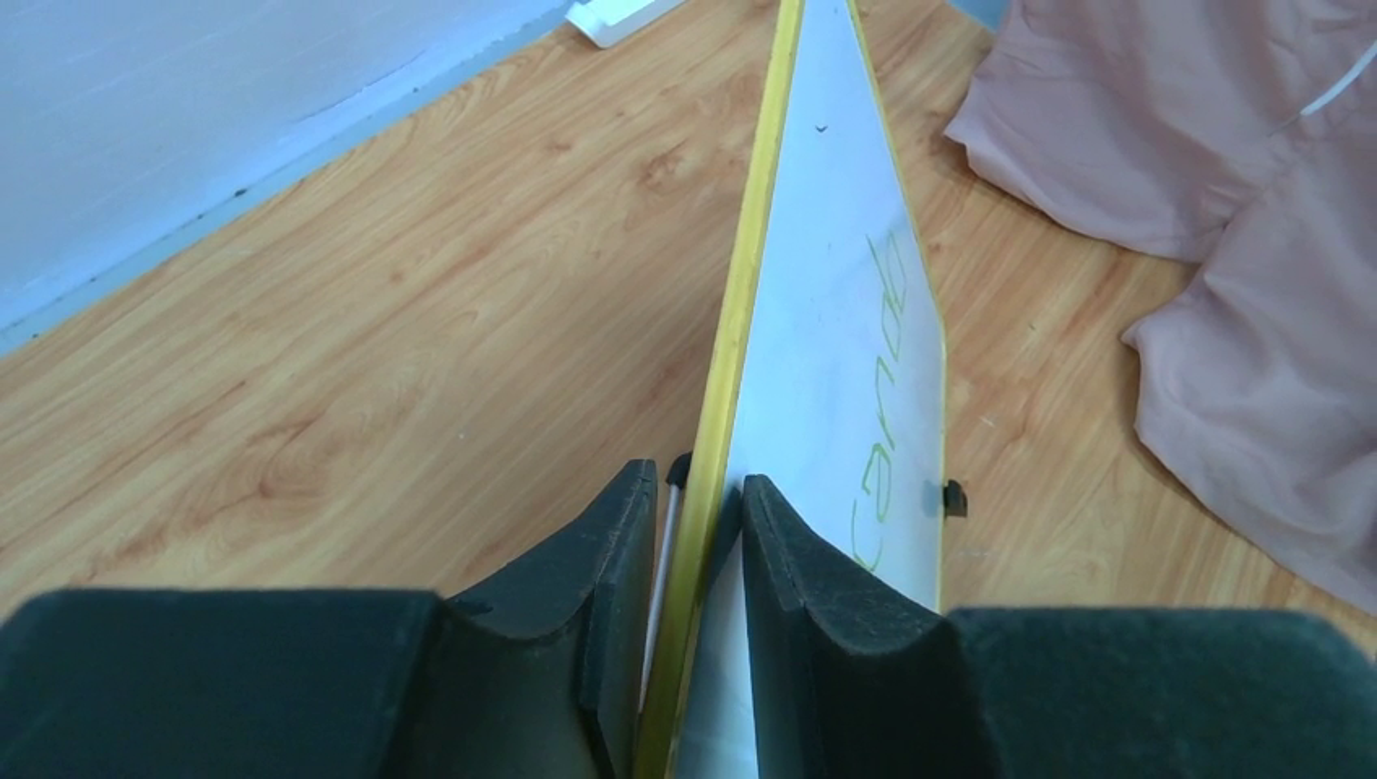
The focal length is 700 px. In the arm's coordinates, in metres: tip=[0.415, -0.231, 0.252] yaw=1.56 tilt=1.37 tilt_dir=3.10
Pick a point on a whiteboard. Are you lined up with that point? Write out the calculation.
Whiteboard: pixel (838, 380)
Going straight down, the gripper lands at: (697, 483)
Error right in the picture ≈ 0.050 m
Error up in the picture ≈ 0.057 m
Picture right, in the arm's axes = (cos(yaw), sin(yaw)) = (cos(1.56), sin(1.56)) = (0.011, 1.000)
Picture up, in the arm's axes = (-sin(yaw), cos(yaw)) = (-1.000, 0.011)
Move = error right × picture right + error up × picture up = 0.050 × (0.011, 1.000) + 0.057 × (-1.000, 0.011) = (-0.056, 0.051) m
New position = tip + move = (0.415, -0.231) + (-0.056, 0.051) = (0.359, -0.180) m
Distance to move = √((-0.056)² + 0.051²) = 0.076 m
Lined up (within 0.02 m)? 0.076 ≥ 0.02, so no
